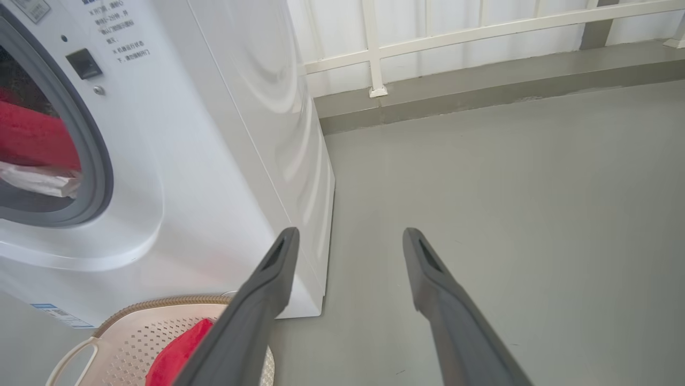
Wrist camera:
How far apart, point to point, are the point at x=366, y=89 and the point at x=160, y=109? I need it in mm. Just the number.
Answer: 1125
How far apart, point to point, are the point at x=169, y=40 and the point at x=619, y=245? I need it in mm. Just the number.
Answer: 755
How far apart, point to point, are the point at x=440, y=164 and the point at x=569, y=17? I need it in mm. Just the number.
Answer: 782
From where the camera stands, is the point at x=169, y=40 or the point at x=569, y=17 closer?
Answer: point at x=169, y=40
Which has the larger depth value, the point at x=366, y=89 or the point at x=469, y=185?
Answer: point at x=366, y=89
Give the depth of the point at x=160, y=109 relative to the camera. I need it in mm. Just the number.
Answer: 228
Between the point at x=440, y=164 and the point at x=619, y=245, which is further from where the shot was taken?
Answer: point at x=440, y=164
